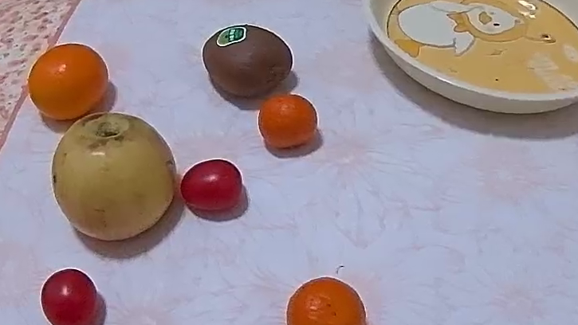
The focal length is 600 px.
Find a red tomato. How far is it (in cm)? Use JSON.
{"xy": [210, 185], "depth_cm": 32.6}
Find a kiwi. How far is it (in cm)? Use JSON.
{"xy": [247, 60], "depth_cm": 37.3}
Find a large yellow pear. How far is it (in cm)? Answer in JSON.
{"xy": [112, 175], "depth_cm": 29.2}
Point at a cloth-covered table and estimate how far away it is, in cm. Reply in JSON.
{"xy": [481, 225], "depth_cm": 33.5}
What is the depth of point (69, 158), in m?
0.292
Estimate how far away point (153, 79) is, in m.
0.411
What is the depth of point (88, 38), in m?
0.444
